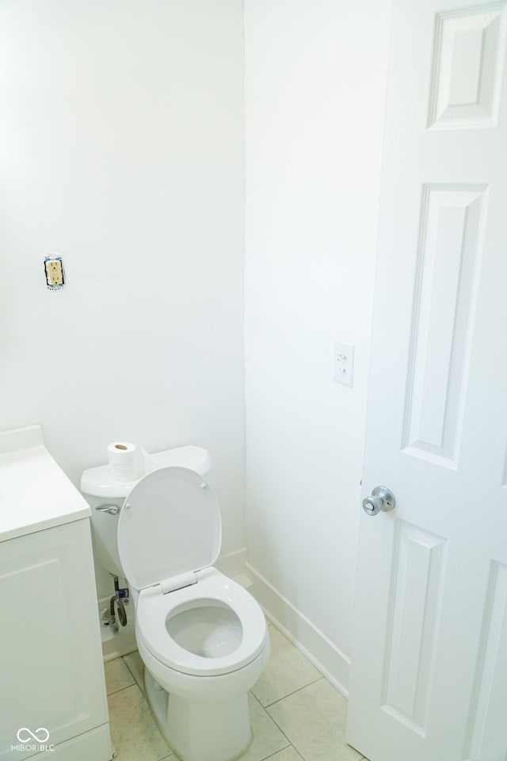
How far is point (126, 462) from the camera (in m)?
2.008
